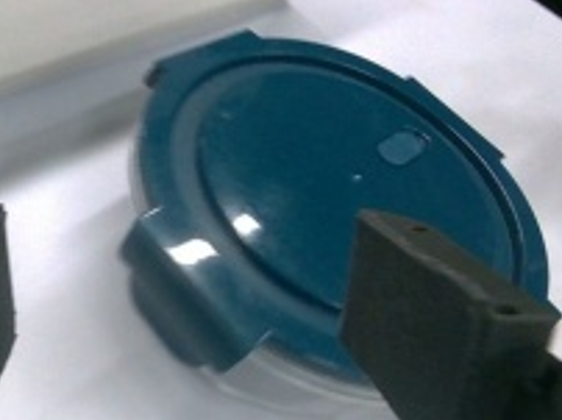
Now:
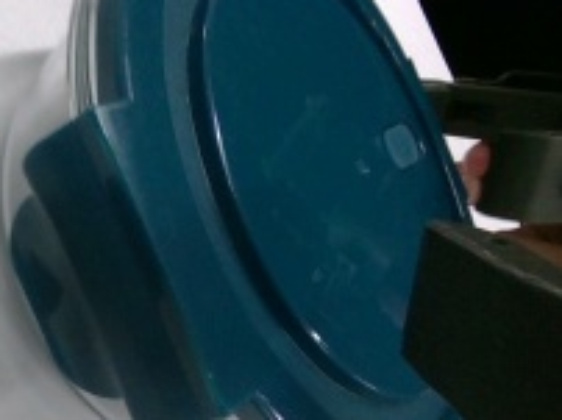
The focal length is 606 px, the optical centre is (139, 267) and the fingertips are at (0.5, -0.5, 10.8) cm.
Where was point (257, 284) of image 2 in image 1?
[275, 280]
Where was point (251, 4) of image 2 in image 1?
[240, 111]
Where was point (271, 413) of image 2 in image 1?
[309, 355]
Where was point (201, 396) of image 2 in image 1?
[238, 344]
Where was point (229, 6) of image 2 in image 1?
[220, 122]
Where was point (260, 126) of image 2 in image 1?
[254, 183]
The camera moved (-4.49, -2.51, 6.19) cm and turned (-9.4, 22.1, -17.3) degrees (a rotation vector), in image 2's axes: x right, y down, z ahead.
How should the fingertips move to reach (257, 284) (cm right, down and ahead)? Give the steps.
In image 1: (275, 280)
Lens distortion: small
Without the rotation = (275, 280) rotated by (9.4, -22.1, 17.3) degrees = (46, 185)
Disparity in x = 46 - 257 = -211 px
Pixels from centre = 46 - 139 = -93 px
Depth = (focal length × move right - pixels from centre × move ahead) / disparity = (606 × (-4.49) - (-93) × 6.19) / (-211) = (-2720.94 - (-575.67)) / (-211) = -2145.27 / (-211) = 10.2 cm
Right of the camera = (x - centre x) × depth / focal length = (257 - 139) × 10.2 / 606 = 2.0 cm
Down from the camera = (y - centre y) × depth / focal length = (284 - 267) × 10.2 / 606 = 0.3 cm
Offset = (right, down, depth) - fingertips = (2.0, 0.3, 10.2) - (0.5, -0.5, 10.8) = (1.5, 0.8, -0.6) cm
If I closed now, would that point be between the fingertips? yes
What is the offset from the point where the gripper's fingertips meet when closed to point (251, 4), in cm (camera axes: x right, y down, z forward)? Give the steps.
In image 1: (240, 111)
Lens distortion: small
Without the rotation = (240, 111) rotated by (9.4, -22.1, 17.3) degrees = (66, 4)
Disparity in x = 66 - 251 = -185 px
Pixels from centre = 66 - 139 = -73 px
Depth = (focal length × move right - pixels from centre × move ahead) / disparity = (606 × (-4.49) - (-73) × 6.19) / (-185) = (-2720.94 - (-451.87)) / (-185) = -2269.07 / (-185) = 12.3 cm
Right of the camera = (x - centre x) × depth / focal length = (251 - 139) × 12.3 / 606 = 2.3 cm
Down from the camera = (y - centre y) × depth / focal length = (4 - 267) × 12.3 / 606 = -5.3 cm
Offset = (right, down, depth) - fingertips = (2.3, -5.3, 12.3) - (0.5, -0.5, 10.8) = (1.8, -4.8, 1.5) cm
If I closed now, would that point be between the fingertips? no
